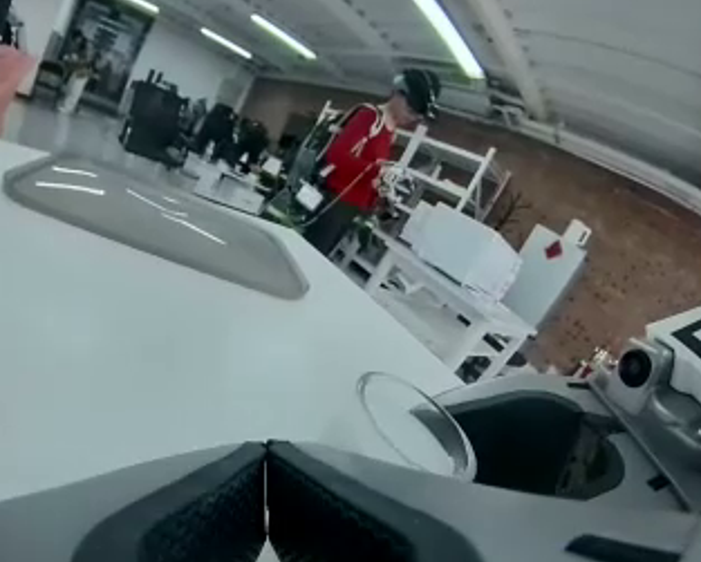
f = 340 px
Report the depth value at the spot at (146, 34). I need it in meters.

Roughly 4.193 meters.

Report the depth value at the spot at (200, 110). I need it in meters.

Roughly 4.764 meters.

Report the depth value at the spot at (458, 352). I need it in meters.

Roughly 1.306 meters.

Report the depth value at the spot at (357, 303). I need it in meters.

Roughly 0.531 meters.

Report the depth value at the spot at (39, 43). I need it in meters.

Roughly 3.231 meters.

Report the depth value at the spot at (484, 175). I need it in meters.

Roughly 3.944 meters.

